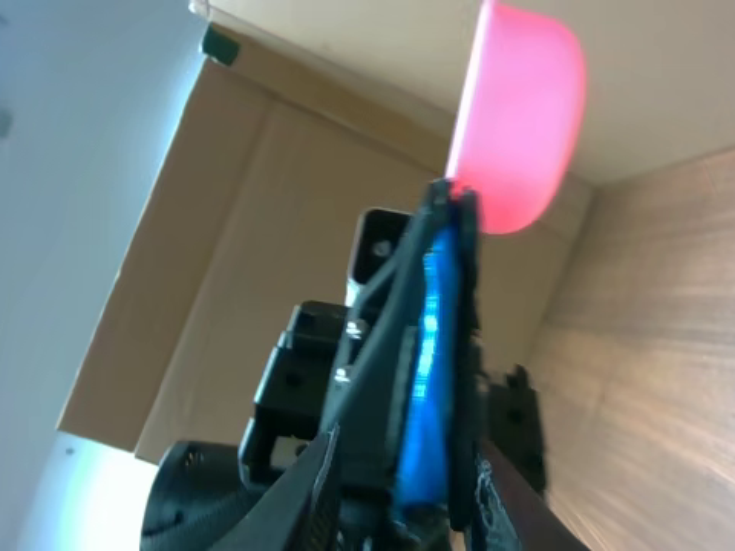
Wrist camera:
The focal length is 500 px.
For the tool to point directly at the pink scoop, does it move up or down in the camera picture?
=> Needs to go up.
How far does the pink scoop sit to either side of the jaws? No need to be exact.
=> 3 cm to the right, roughly.
The pink scoop — how far ahead of the fingertips along the approach axis? No need to be exact.
=> 7 cm in the pointing direction.
